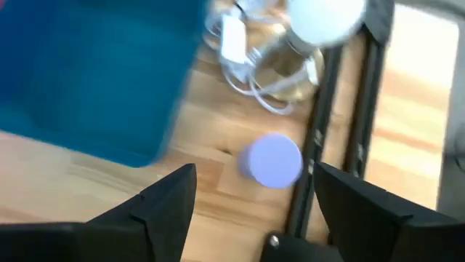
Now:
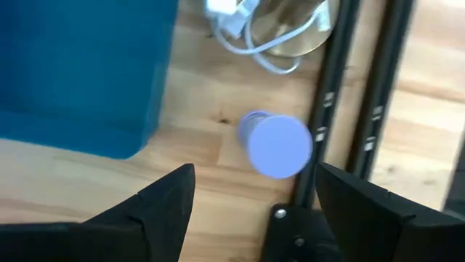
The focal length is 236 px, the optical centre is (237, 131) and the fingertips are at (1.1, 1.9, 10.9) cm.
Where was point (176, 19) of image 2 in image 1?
[194, 65]
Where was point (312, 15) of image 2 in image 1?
[304, 71]
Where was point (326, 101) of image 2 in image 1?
[316, 138]
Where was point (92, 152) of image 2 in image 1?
[110, 157]
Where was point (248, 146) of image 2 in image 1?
[249, 163]
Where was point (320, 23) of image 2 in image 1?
[310, 78]
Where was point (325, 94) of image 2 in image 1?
[315, 133]
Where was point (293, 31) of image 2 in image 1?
[289, 80]
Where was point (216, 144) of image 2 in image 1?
[217, 171]
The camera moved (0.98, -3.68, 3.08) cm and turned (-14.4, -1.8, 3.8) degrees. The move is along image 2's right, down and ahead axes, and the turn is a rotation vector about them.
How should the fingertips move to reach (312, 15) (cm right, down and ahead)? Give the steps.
In image 1: (304, 71)
Lens distortion: small, but the parallax is too slight for a reliable depth
Estimated depth ≈ 23.5 cm
Right of the camera = (x − centre x) × depth ÷ focal length = (312 − 237) × 23.5 ÷ 236 = 7.5 cm
Down from the camera = (y − centre y) × depth ÷ focal length = (15 − 131) × 23.5 ÷ 236 = -11.6 cm
Offset = (right, down, depth) − fingertips = (7.5, -11.6, 23.5) − (1.1, 1.9, 10.9) = (6.4, -13.5, 12.6) cm
If I closed now, would that point be between the fingertips? no
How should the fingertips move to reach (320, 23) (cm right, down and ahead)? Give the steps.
In image 1: (310, 78)
Lens distortion: small
With the camera's turn undone = (310, 78) rotated by (14.4, 1.8, -3.8) degrees = (320, 4)
Disparity in y = 4 − 23 = -19 px
Pixels from centre = 4 − 131 = -127 px
Depth = (focal length × move down − pixels from centre × move ahead) ÷ disparity = (236 × (-3.68) − (-127) × 3.08) ÷ (-19) = (-868.48 − (-391.16)) ÷ (-19) = -477.32 ÷ (-19) = 25.1 cm
Right of the camera = (x − centre x) × depth ÷ focal length = (320 − 237) × 25.1 ÷ 236 = 8.8 cm
Down from the camera = (y − centre y) × depth ÷ focal length = (23 − 131) × 25.1 ÷ 236 = -11.5 cm
Offset = (right, down, depth) − fingertips = (8.8, -11.5, 25.1) − (1.1, 1.9, 10.9) = (7.7, -13.4, 14.2) cm
If I closed now, would that point be between the fingertips? no
